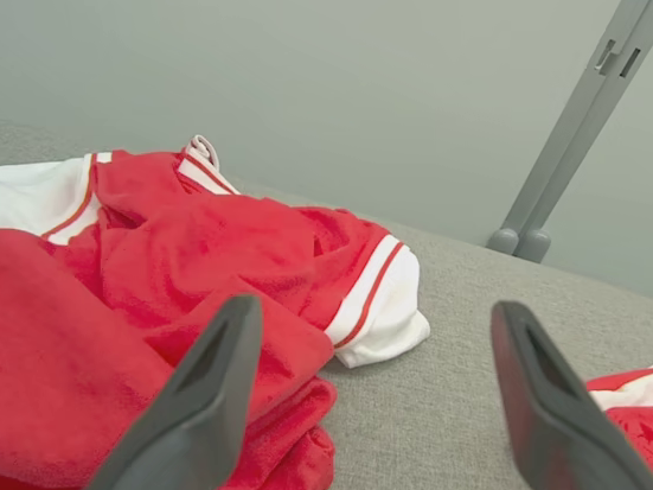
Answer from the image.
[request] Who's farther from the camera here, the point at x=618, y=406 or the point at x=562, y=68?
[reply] point at x=562, y=68
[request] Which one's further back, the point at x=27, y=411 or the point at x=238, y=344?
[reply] point at x=27, y=411
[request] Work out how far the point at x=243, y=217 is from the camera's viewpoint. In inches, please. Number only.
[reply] 11.8
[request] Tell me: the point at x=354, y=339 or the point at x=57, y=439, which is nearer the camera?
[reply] point at x=57, y=439
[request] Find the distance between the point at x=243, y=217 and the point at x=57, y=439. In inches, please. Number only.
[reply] 5.9
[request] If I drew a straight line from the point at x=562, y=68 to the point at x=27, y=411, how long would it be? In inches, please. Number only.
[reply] 25.1
